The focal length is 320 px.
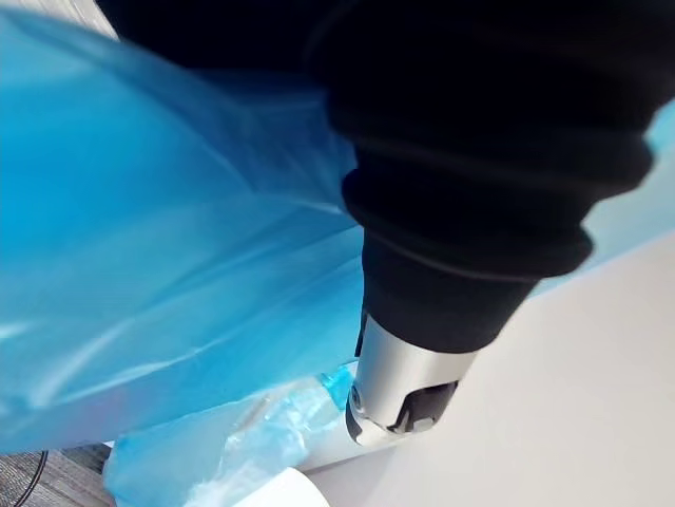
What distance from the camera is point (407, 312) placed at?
94 mm

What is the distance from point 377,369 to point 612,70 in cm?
10.3

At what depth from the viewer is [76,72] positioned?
9.5 centimetres

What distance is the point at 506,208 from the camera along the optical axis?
69 mm

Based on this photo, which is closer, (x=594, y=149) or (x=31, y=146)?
(x=594, y=149)

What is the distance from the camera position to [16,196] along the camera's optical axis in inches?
3.92

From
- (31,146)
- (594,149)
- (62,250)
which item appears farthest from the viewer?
(62,250)

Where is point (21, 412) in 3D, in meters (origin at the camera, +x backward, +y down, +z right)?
(-0.163, 0.077, -0.169)

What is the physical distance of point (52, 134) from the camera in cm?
9.9

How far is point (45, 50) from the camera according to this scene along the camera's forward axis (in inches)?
3.47

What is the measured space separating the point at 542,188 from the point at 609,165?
0.043ft

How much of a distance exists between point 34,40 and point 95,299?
10.5 centimetres

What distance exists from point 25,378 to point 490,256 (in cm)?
20.3

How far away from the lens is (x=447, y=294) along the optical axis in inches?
3.42

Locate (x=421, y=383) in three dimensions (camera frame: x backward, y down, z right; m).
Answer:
(-0.118, 0.044, 0.028)

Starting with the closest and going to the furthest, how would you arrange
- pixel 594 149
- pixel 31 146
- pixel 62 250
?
pixel 594 149
pixel 31 146
pixel 62 250

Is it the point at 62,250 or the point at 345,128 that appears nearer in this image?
the point at 345,128

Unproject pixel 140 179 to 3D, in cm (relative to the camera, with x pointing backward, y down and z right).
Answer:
(-12.7, -3.4, -8.2)

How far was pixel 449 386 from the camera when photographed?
16.7cm

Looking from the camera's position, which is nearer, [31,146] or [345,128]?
[345,128]

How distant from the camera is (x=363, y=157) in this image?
0.251 feet

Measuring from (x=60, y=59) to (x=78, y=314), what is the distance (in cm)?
11.0
